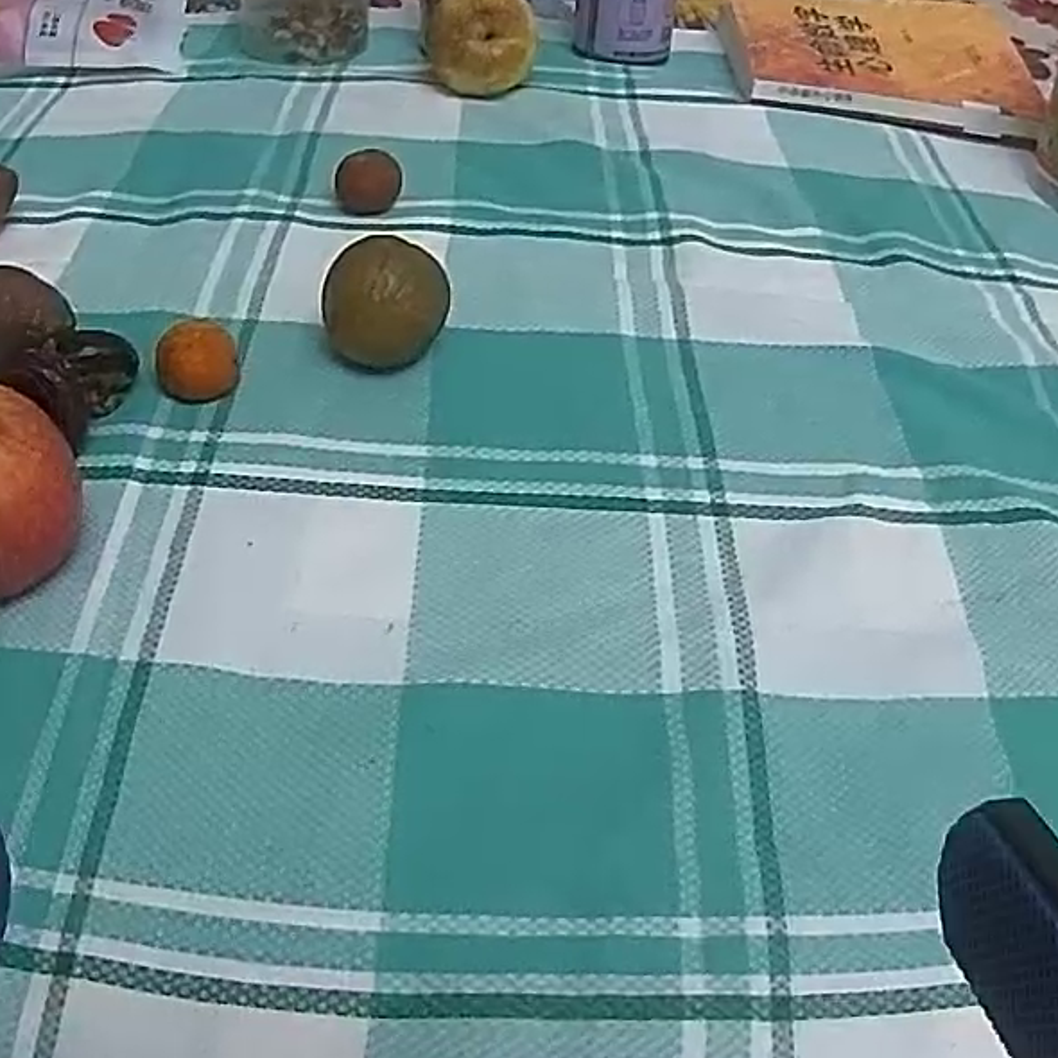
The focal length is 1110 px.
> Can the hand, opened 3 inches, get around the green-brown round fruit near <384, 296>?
Yes
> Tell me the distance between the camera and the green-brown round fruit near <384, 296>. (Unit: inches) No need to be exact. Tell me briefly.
Roughly 16 inches from the viewpoint.
